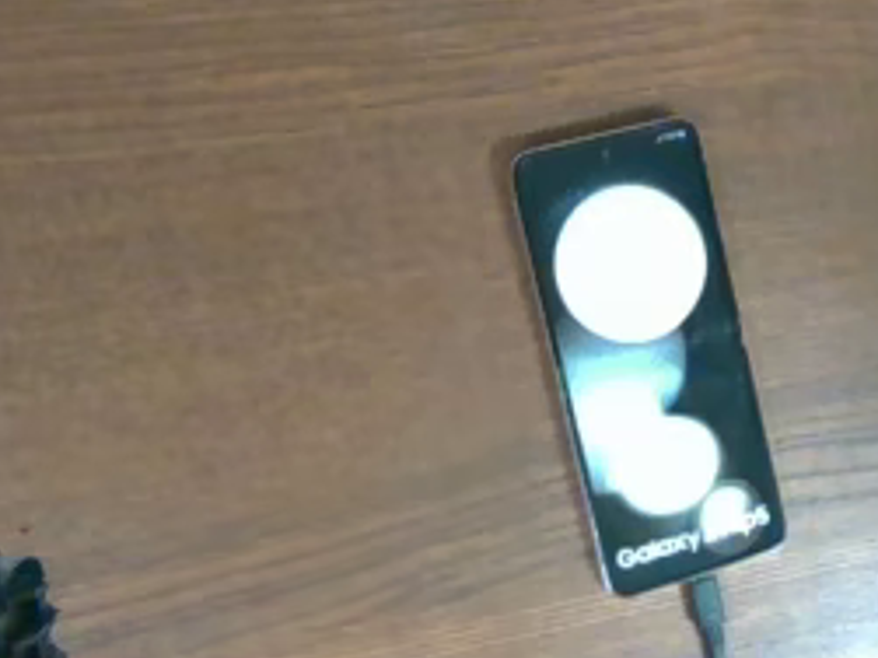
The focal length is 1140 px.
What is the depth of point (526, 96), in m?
0.409
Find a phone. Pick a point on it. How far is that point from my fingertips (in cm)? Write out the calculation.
Where the fingertips would meet: pixel (586, 639), depth ≈ 9.5 cm
Phone: pixel (613, 187), depth ≈ 40.9 cm
Forward = object depth - fingertip depth = 40.9 - 9.5 = 31.4 cm
Right of the fingertips ≈ 0.7 cm
Down from the fingertips ≈ -5.2 cm
Distance = √(forward² + right² + down²) = √(31.4² + 0.7² + (-5.2)²) = 31.8 cm
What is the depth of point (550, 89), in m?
0.411
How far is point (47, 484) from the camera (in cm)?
37.0
